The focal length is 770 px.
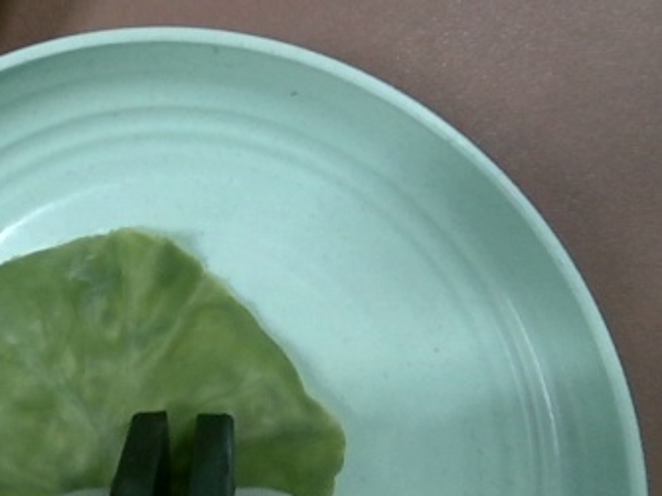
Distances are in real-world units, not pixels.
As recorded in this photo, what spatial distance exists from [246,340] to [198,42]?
0.213 feet

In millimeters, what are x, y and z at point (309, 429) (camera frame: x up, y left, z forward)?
(-39, 5, 169)

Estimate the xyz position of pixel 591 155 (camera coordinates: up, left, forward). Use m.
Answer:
(0.023, -0.061, 0.190)

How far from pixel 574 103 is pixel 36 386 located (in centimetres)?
14.0

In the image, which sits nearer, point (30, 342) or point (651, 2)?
point (30, 342)

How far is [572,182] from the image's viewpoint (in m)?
0.189

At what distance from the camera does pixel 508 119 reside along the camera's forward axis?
18.8 cm

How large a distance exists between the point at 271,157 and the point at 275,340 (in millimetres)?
42

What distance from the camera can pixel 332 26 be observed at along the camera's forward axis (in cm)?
18.5

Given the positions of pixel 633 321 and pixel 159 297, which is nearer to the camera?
pixel 159 297

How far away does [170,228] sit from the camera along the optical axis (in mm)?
176

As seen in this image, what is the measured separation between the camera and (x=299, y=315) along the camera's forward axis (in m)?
0.178

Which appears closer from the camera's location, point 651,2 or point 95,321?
point 95,321

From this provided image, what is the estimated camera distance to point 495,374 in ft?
0.581

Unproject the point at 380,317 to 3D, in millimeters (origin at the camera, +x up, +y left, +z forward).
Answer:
(-15, -11, 179)

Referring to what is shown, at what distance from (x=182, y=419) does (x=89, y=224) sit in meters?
0.050

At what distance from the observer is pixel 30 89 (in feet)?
0.515

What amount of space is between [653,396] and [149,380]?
11.6cm

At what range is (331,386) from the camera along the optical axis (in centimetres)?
17.9

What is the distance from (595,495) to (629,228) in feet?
0.201

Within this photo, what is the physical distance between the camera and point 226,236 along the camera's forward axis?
6.96 inches
